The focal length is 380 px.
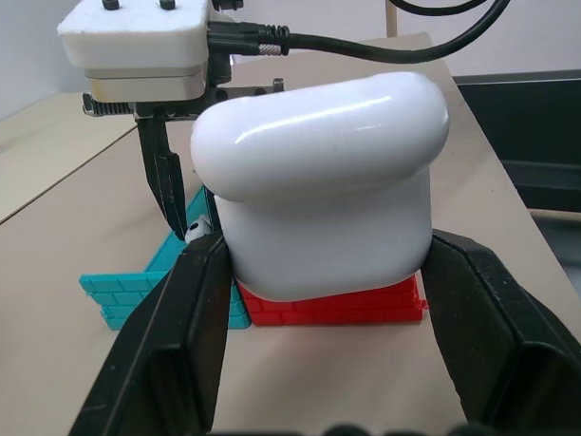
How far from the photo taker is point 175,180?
19.0cm

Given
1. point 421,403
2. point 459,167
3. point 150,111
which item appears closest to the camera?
point 421,403

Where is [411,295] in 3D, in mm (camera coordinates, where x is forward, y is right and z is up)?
(138, 45, -29)

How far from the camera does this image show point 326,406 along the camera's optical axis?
11.7 cm

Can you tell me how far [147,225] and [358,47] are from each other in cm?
17.1

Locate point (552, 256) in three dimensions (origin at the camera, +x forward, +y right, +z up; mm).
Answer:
(159, 113, -17)

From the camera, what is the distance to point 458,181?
0.738 ft

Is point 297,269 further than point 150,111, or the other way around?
point 150,111

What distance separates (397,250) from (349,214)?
14mm

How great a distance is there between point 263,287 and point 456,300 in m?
0.043

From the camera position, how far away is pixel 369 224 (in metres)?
0.083

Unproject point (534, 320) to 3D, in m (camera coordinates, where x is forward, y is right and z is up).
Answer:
(0.061, 0.040, -0.017)

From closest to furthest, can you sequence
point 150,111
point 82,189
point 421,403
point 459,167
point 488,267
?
point 488,267, point 421,403, point 150,111, point 459,167, point 82,189

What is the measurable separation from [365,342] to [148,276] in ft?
0.299

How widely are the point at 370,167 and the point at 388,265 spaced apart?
0.027 metres

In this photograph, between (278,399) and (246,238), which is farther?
(278,399)

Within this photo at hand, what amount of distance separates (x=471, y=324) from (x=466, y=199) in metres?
0.156

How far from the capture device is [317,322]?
15.1cm

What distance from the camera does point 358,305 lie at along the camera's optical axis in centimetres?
14.4

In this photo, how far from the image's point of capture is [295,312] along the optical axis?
151 millimetres

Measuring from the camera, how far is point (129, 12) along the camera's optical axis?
0.387 ft

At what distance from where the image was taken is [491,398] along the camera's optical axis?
65 mm

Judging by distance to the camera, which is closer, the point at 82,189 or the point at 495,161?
the point at 495,161
